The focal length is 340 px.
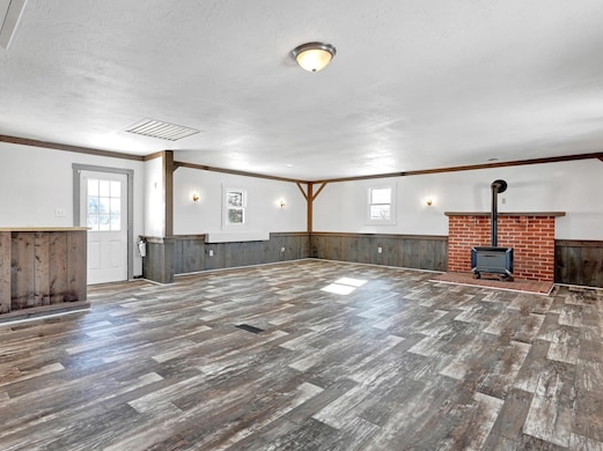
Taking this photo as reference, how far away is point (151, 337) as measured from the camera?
333 cm

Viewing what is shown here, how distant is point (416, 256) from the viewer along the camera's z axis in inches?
337

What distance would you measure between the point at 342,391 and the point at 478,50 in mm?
2665

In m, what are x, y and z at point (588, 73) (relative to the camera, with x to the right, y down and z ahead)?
(2.41, -1.29, 3.06)

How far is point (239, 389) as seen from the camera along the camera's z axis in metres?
2.38

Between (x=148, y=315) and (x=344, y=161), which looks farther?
(x=344, y=161)

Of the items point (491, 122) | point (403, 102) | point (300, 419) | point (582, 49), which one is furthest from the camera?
point (491, 122)

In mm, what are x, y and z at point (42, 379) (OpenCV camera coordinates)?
(-1928, 1147, 2368)

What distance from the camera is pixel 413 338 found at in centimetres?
357

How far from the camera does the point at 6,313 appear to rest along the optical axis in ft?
12.0

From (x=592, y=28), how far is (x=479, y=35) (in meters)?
0.68

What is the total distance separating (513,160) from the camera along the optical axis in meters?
7.16

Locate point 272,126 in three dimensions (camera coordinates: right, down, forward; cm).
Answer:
(-41, -134, 453)

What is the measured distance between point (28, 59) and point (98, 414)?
2.70 meters

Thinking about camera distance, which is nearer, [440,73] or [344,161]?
[440,73]

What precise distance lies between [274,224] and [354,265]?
2.43 metres

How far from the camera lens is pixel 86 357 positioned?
9.12ft

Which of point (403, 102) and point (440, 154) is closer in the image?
point (403, 102)

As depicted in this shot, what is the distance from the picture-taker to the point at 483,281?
22.2 feet

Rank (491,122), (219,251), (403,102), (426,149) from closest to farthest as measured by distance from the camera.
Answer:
(403,102) → (491,122) → (426,149) → (219,251)

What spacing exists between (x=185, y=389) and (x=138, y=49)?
2.50m

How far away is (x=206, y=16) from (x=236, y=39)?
0.31 meters

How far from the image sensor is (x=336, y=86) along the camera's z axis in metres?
3.20
